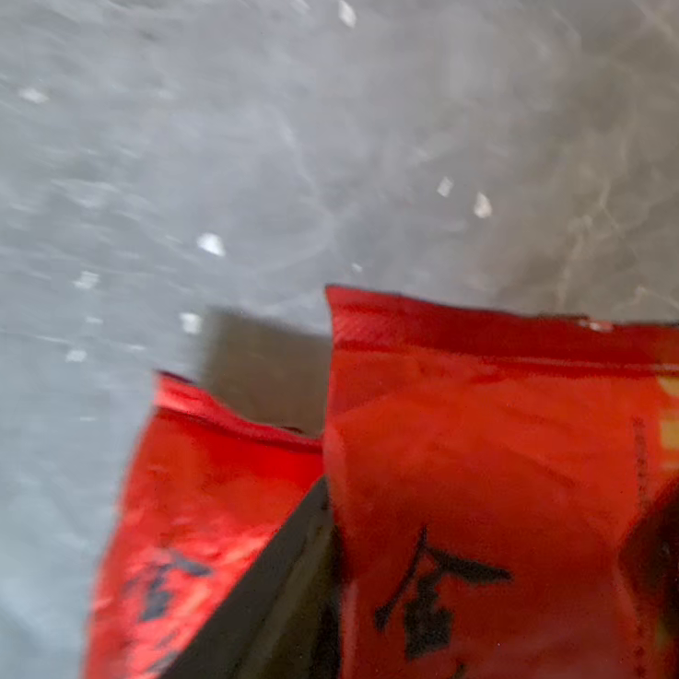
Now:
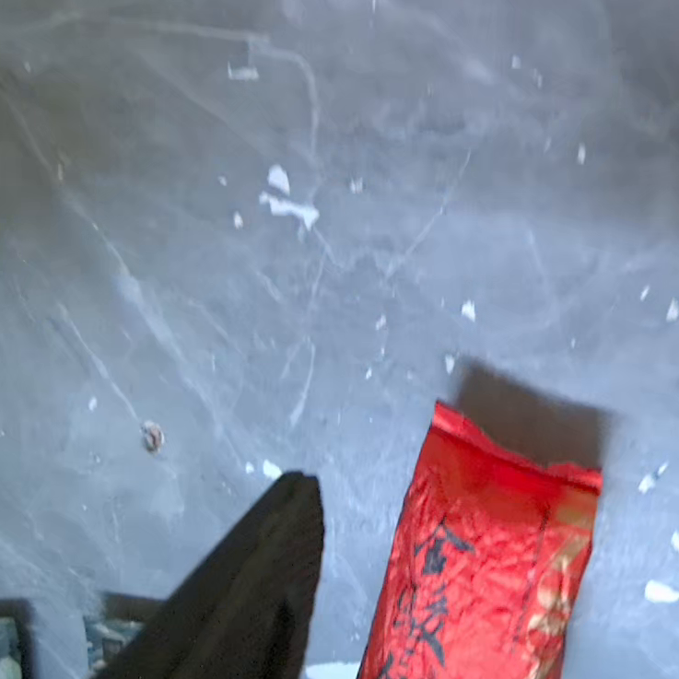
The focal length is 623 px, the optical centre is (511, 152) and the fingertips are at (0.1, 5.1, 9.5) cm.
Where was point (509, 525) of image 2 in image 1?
[266, 527]
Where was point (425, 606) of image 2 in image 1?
[144, 668]
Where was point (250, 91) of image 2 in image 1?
out of view
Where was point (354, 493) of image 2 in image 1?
[70, 524]
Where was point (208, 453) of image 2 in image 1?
out of view
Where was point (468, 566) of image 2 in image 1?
[208, 597]
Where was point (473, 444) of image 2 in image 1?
[218, 425]
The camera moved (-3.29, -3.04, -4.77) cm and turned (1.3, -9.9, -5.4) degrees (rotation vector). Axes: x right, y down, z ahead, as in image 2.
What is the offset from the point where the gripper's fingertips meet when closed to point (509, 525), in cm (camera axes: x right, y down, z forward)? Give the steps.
In image 1: (266, 527)
Lens distortion: small
Without the rotation = (266, 527) rotated by (-1.3, 9.9, 5.4) degrees = (348, 506)
Parallax in x = 348 - 509 = -161 px
Pixels from centre = 348 - 511 = -163 px
Depth = (focal length * move right - pixels from centre * move ahead) / parallax = (623 * (-3.29) - (-163) * (-4.77)) / (-161) = (-2049.67 - 777.51) / (-161) = -2827.18 / (-161) = 17.6 cm
Right of the camera: about -0.1 cm
Down from the camera: about 9.9 cm
Offset = (right, down, depth) - fingertips = (-0.1, 9.9, 17.6) - (0.1, 5.1, 9.5) = (-0.2, 4.8, 8.1) cm
Would closing now pinch that exact spot? no
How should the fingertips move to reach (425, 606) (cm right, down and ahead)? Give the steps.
In image 1: (144, 668)
Lens distortion: small
Without the rotation = (144, 668) rotated by (-1.3, 9.9, 5.4) degrees = (229, 616)
Parallax in x = 229 - 425 = -196 px
Pixels from centre = 229 - 511 = -282 px
Depth = (focal length * move right - pixels from centre * move ahead) / parallax = (623 * (-3.29) - (-282) * (-4.77)) / (-196) = (-2049.67 - 1345.14) / (-196) = -3394.81 / (-196) = 17.3 cm
Right of the camera: about -2.4 cm
Down from the camera: about 11.8 cm
Offset = (right, down, depth) - fingertips = (-2.4, 11.8, 17.3) - (0.1, 5.1, 9.5) = (-2.5, 6.7, 7.8) cm
Would closing now pinch that exact spot? no
